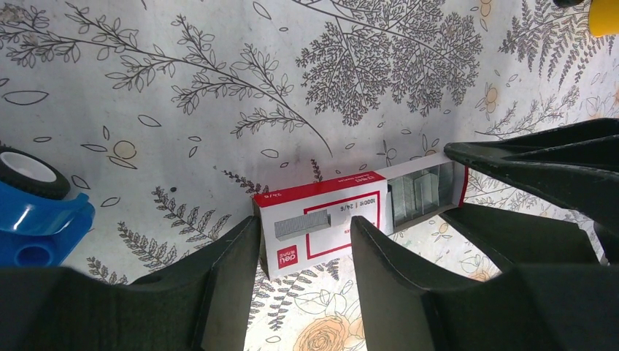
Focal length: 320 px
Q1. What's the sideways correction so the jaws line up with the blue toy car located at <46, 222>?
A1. Left: 3.0 inches

